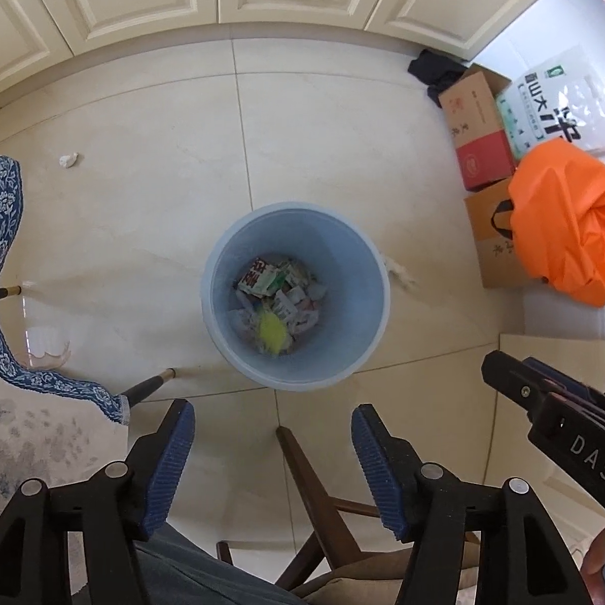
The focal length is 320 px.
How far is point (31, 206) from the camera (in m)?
0.566
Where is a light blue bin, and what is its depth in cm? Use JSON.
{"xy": [308, 233], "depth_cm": 46.4}
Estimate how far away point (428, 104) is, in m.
0.659
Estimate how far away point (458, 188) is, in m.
0.677
